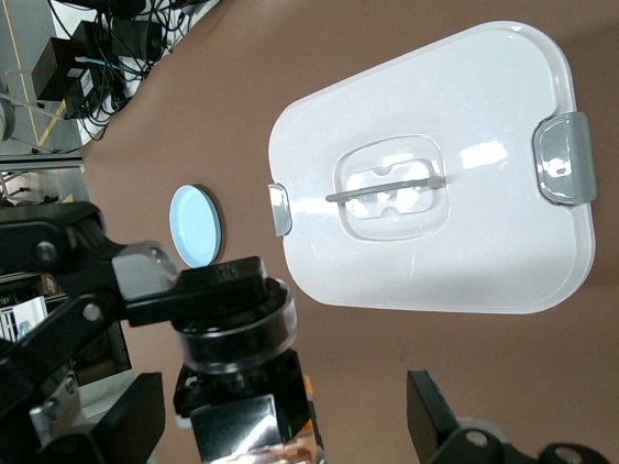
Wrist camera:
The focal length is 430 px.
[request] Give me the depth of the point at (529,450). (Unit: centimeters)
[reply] 50.8 centimeters.
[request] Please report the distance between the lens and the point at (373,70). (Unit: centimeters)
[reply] It's roughly 40.3 centimeters from the lens.
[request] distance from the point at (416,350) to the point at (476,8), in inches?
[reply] About 17.2 inches.
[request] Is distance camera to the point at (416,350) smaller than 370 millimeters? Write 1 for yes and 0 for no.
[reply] 0
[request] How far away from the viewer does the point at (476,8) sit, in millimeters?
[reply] Looks like 471 millimeters.
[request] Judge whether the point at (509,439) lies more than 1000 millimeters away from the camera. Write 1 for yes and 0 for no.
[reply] 0
